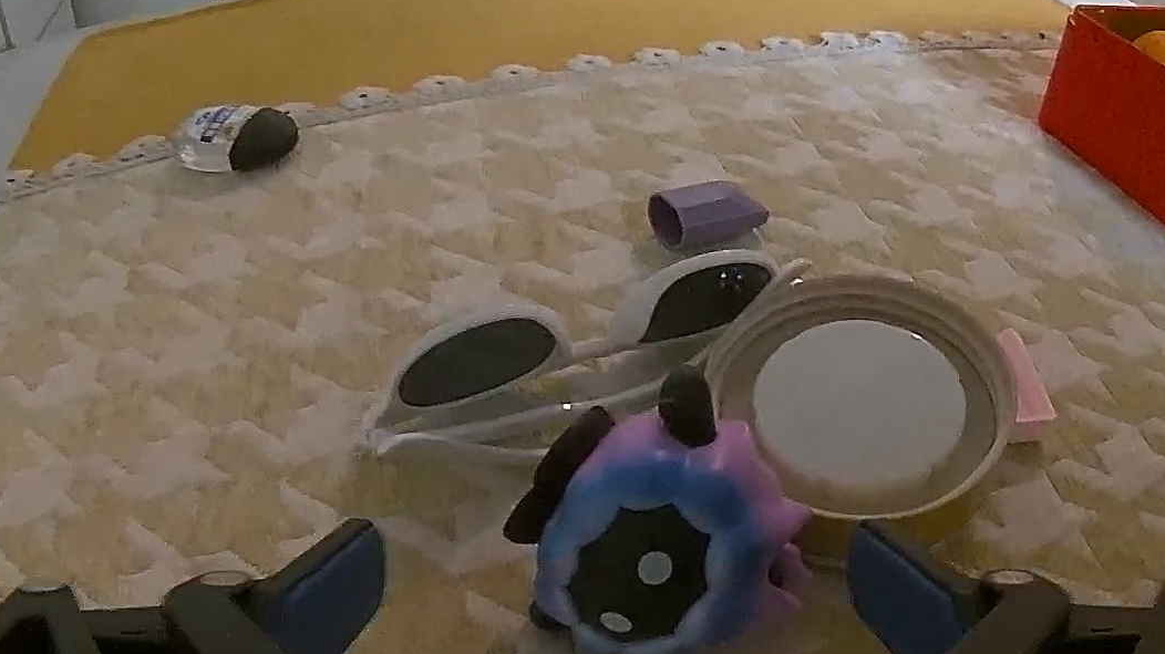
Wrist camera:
(1) I'd like to know the width of the toy near 659,521. (Unit: meters)
Solution: Approximately 0.049 m.
(2) How far away from the viewer does the toy near 659,521 sit (meters)?
Solution: Approximately 0.139 m.
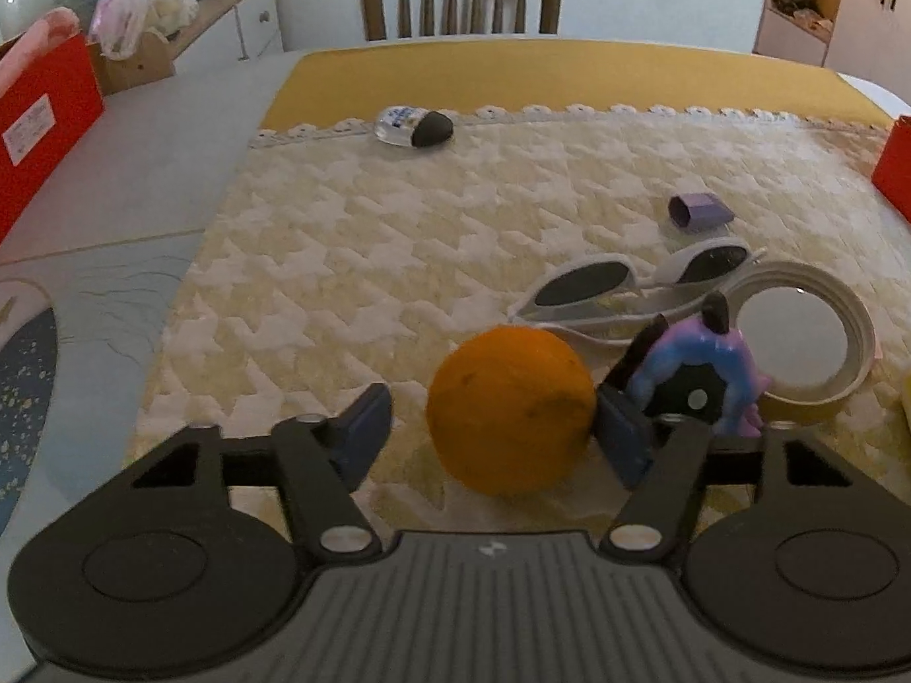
(3) I'd like to know the width of the round orange ball near 513,400. (Unit: meters)
Solution: Approximately 0.049 m.
(4) How far away from the viewer does the round orange ball near 513,400 sit (meters)?
Solution: Approximately 0.130 m.
